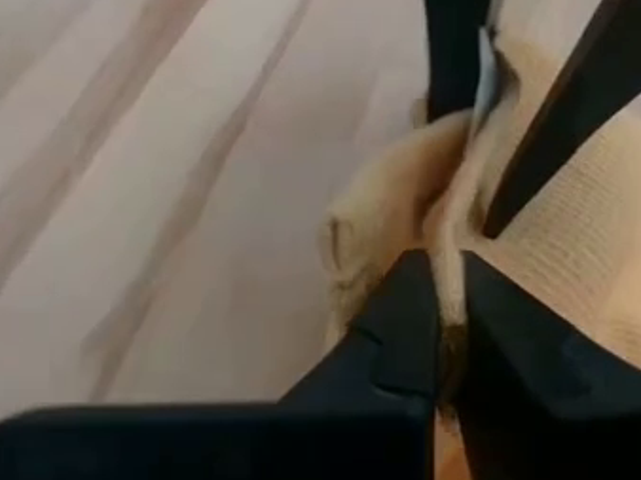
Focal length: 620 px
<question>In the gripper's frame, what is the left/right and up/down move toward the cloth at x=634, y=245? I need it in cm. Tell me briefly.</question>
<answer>Go 8.1 centimetres to the right and 4.9 centimetres down.</answer>
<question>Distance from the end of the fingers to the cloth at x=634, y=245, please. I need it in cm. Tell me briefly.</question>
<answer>Around 14.2 centimetres, I'd say.</answer>
